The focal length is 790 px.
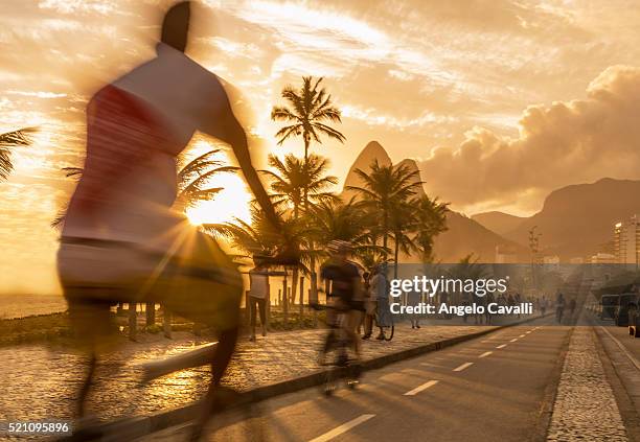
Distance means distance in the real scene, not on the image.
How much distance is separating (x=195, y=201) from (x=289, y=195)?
20950mm

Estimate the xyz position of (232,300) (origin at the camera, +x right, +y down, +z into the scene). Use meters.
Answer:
(-0.31, 0.28, 2.79)

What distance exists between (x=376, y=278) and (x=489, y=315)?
2926 cm

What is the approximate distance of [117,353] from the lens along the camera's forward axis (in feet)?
9.68

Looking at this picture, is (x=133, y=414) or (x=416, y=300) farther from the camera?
(x=416, y=300)

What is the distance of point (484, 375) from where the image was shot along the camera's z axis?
475 inches

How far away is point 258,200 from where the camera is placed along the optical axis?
291 cm

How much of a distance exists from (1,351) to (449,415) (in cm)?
983

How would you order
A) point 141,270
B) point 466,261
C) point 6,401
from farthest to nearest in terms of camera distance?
1. point 466,261
2. point 6,401
3. point 141,270

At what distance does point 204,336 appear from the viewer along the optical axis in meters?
2.96

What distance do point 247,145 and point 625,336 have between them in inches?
1174

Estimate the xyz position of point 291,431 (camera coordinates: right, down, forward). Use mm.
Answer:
(-240, 1753, 6574)

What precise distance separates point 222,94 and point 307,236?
1406 inches

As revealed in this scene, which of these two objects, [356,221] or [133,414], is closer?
[133,414]

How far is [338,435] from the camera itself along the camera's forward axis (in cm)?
646

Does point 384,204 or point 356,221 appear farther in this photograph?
point 384,204

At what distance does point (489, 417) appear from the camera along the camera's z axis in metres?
7.61

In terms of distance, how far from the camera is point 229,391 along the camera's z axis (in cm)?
283

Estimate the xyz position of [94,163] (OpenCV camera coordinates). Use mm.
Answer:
(-761, -194, 2660)

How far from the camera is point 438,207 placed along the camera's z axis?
71.9 meters

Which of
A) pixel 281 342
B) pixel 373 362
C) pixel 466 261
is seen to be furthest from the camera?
pixel 466 261

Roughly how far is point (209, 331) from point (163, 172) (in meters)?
0.61

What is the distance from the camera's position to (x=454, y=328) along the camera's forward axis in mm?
34281
